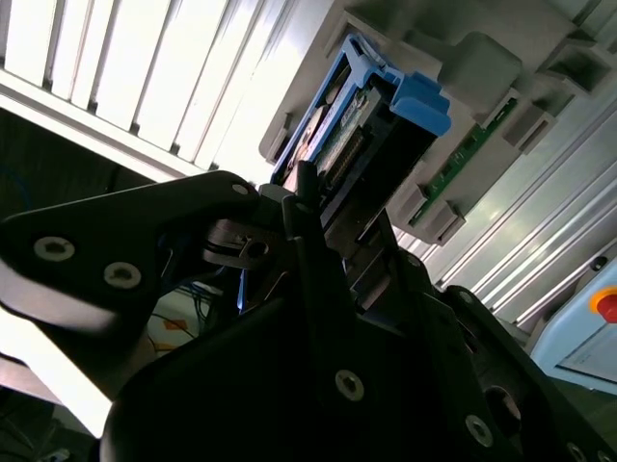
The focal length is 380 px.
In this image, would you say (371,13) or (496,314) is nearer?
(371,13)

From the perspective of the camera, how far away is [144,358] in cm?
7.1

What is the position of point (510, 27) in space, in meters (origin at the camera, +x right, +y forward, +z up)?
(0.155, 0.288, 0.154)

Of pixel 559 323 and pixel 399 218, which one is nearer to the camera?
pixel 399 218

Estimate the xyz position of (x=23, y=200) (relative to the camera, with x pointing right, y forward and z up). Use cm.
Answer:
(-100.4, 133.3, 9.9)

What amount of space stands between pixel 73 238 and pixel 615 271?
1.476ft

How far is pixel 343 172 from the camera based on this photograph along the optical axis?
0.462 feet

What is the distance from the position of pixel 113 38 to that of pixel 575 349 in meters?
0.56

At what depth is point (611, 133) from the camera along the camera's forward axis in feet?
1.10

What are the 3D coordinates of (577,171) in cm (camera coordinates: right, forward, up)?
(25.3, 35.4, 5.3)

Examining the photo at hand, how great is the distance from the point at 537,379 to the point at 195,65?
0.32 m

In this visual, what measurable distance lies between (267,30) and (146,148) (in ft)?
0.52

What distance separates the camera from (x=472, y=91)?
0.18m

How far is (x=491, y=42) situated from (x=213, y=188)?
14.9cm

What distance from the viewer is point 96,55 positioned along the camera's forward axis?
0.32 meters

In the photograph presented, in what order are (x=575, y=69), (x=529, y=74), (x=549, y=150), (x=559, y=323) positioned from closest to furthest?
(x=575, y=69) → (x=529, y=74) → (x=549, y=150) → (x=559, y=323)

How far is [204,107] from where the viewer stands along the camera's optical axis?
339mm

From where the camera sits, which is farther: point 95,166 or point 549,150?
point 95,166

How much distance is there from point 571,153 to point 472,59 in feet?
0.77

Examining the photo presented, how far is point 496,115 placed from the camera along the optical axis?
0.996ft

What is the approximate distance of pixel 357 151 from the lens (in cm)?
13.7

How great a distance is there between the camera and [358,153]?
136 mm

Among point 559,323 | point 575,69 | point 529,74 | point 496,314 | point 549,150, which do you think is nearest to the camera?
point 575,69
